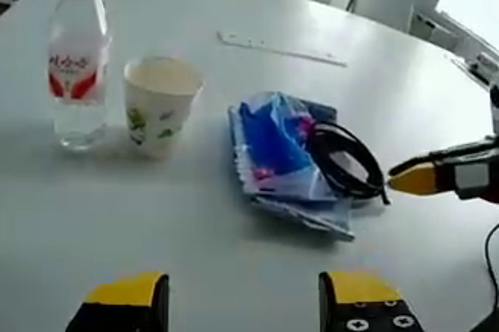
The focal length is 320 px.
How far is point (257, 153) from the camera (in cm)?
31.6
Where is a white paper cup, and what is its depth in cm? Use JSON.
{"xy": [155, 115], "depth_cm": 26.9}
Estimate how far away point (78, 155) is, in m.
0.28
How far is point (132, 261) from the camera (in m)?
0.21
